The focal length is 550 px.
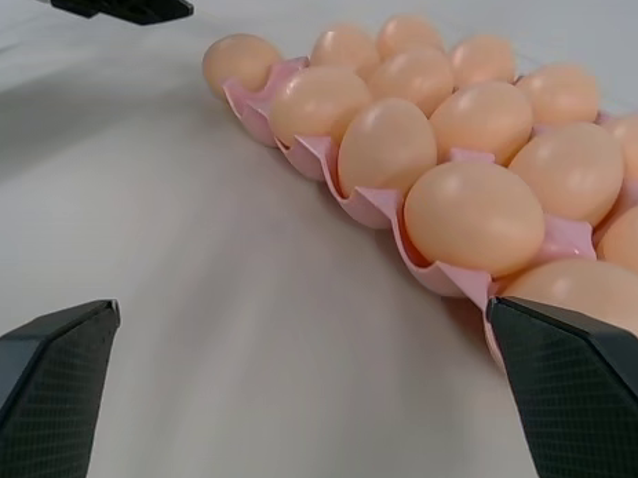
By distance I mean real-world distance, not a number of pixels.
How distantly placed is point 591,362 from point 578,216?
0.147 meters

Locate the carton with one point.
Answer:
(480,157)

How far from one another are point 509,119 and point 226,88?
5.90 inches

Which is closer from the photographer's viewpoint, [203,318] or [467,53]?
[203,318]

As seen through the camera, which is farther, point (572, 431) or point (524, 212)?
point (524, 212)

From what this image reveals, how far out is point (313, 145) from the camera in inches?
9.68

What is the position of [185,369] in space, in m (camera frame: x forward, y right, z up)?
(0.196, -0.049, -0.048)

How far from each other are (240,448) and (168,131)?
0.721ft

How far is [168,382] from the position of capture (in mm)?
192

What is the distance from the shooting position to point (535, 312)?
0.093 m

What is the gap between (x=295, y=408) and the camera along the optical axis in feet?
0.600

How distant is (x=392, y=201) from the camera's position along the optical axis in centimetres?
20.7

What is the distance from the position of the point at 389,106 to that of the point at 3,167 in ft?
0.725

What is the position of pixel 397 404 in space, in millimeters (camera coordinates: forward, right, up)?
(185, 27, -57)

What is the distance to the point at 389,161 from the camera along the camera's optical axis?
0.713 feet

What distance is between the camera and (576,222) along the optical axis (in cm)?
20.3

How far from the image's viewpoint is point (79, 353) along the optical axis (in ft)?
0.262

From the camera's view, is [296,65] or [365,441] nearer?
[365,441]
